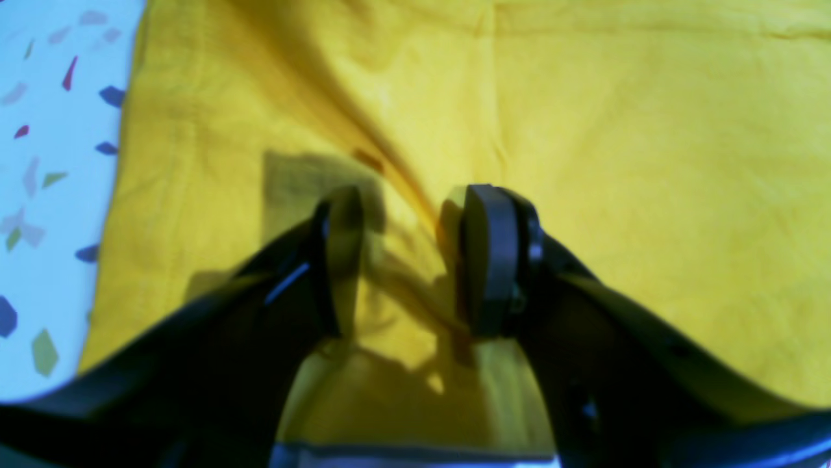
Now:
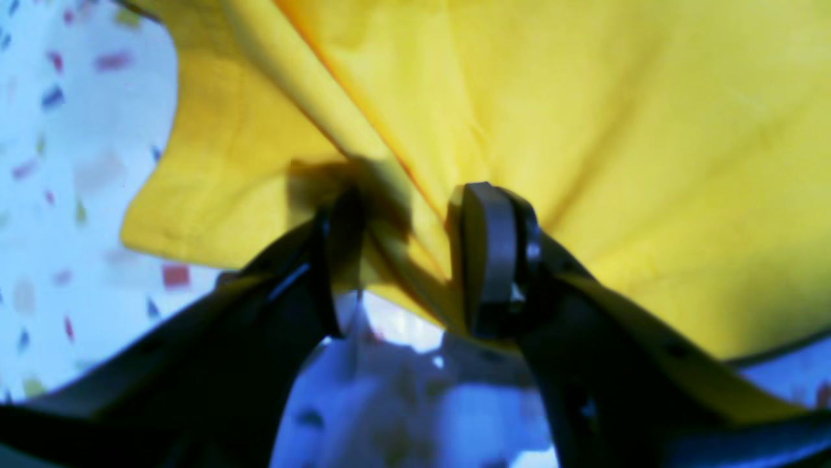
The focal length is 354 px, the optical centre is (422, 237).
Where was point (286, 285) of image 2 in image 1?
on the gripper
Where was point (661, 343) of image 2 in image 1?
on the gripper
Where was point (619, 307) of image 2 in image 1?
on the gripper
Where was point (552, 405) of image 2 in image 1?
on the gripper
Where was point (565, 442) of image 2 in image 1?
on the gripper
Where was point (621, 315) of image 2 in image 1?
on the gripper
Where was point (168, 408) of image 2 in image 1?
on the gripper
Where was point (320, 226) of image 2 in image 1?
on the gripper
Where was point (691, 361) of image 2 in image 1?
on the gripper
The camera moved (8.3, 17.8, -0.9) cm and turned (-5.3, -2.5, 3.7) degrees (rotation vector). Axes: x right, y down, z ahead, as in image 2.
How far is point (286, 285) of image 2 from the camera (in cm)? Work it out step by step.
Match in image 1: it moves with the camera, so can't triangulate
Depth ≈ 7.9 cm
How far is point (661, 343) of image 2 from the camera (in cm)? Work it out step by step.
Match in image 1: it moves with the camera, so can't triangulate
Depth ≈ 5.9 cm
